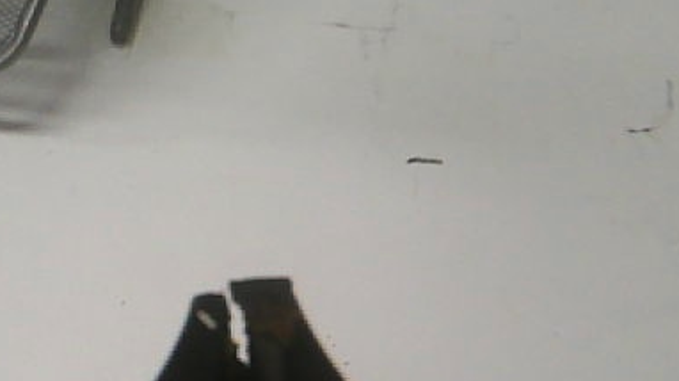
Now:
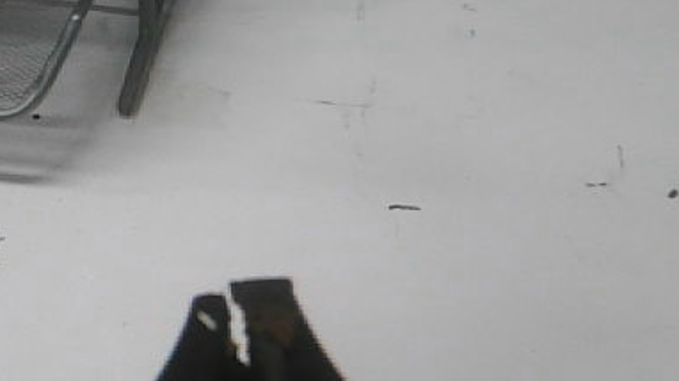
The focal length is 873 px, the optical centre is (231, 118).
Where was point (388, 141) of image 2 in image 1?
[411, 75]
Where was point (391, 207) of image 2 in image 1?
[411, 161]
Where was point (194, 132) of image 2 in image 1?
[195, 65]
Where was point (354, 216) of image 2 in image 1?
[370, 172]
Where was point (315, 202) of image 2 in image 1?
[327, 154]
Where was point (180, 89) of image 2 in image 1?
[179, 8]
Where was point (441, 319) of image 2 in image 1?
[459, 299]
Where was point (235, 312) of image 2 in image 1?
on the gripper
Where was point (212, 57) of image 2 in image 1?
out of view
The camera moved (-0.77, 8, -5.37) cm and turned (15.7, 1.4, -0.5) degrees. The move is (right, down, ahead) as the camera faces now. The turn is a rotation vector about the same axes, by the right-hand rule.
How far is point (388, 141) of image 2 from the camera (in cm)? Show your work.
In image 1: (411, 75)
Lens distortion: small
Corrected for the turn = (411, 75) rotated by (-15.7, -1.4, 0.5) degrees = (392, 319)
Disparity in y = 319 − 141 = 178 px
Pixels from centre = 319 − 118 = 201 px
Depth = (focal length × move down − pixels from centre × move ahead) ÷ disparity = (873 × 8 − 201 × (-5.37)) ÷ 178 = (6984 − (-1079.37)) ÷ 178 = 8063.37 ÷ 178 = 45.3 cm
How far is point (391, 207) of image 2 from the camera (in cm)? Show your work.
In image 1: (411, 161)
Lens distortion: small
Corrected for the turn = (411, 161) rotated by (-15.7, -1.4, 0.5) degrees = (396, 411)
Disparity in y = 411 − 207 = 204 px
Pixels from centre = 411 − 118 = 293 px
Depth = (focal length × move down − pixels from centre × move ahead) ÷ disparity = (873 × 8 − 293 × (-5.37)) ÷ 204 = (6984 − (-1573.41)) ÷ 204 = 8557.41 ÷ 204 = 41.9 cm
